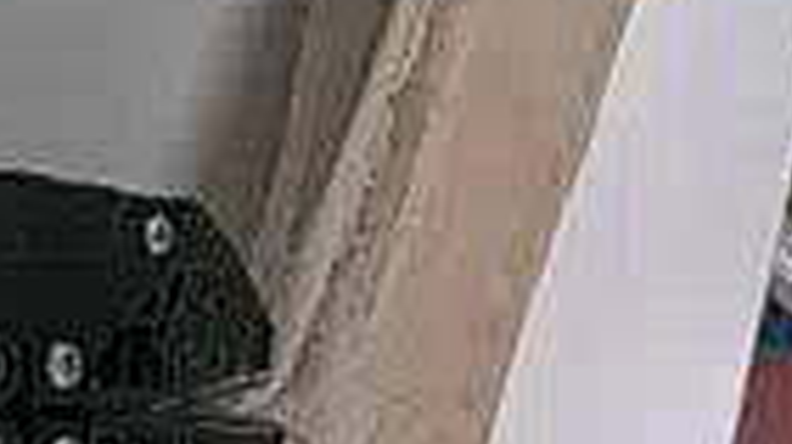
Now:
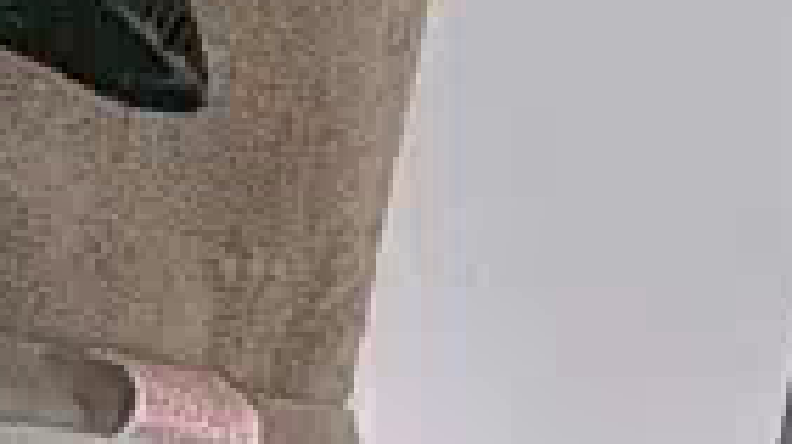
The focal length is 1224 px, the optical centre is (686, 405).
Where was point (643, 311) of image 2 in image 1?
out of view
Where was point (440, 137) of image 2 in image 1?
out of view
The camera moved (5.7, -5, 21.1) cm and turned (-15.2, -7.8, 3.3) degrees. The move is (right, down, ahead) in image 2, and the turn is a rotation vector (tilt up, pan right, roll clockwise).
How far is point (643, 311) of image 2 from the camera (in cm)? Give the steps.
In image 1: out of view, so can't triangulate
Estimated depth ≈ 35.4 cm
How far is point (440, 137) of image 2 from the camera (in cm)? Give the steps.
In image 1: out of view, so can't triangulate
Estimated depth ≈ 28.6 cm
